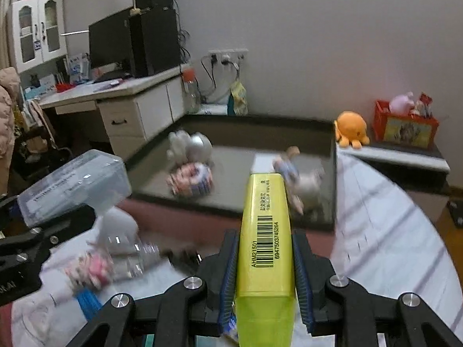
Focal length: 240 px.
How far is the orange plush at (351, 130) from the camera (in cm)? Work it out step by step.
True span ≈ 16.6 cm
Edge pixels: (351, 111), (351, 148)
Span in the image = 148 - 111 = 37 px
Distance = focal length * true span / span in the image = 240 * 16.6 / 37 = 107.7 cm
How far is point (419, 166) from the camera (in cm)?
92.3
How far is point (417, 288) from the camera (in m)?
0.182
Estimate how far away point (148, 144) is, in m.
0.338
